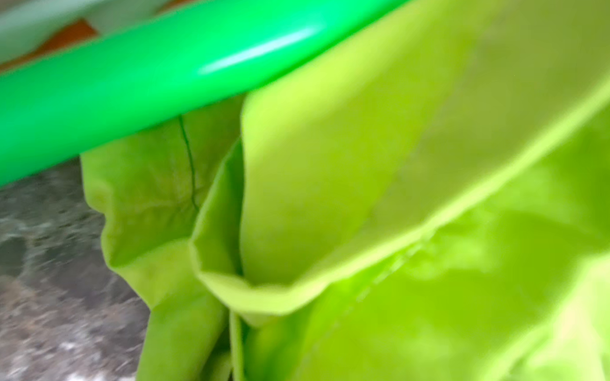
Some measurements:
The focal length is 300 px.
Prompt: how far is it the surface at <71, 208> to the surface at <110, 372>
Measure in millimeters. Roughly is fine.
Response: About 74 millimetres

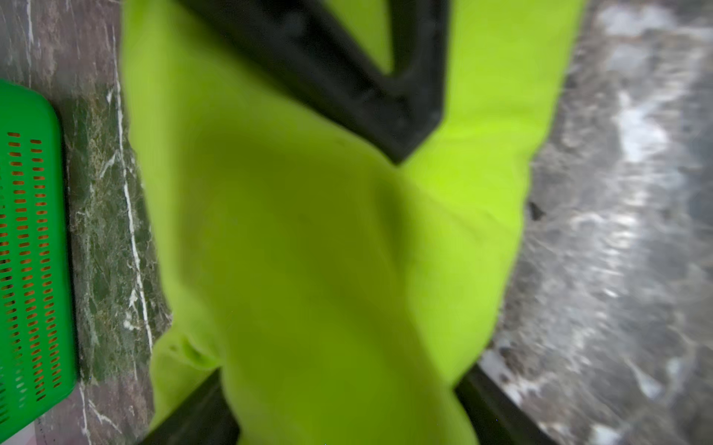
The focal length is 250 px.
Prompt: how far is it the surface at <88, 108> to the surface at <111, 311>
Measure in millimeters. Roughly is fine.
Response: About 165 millimetres

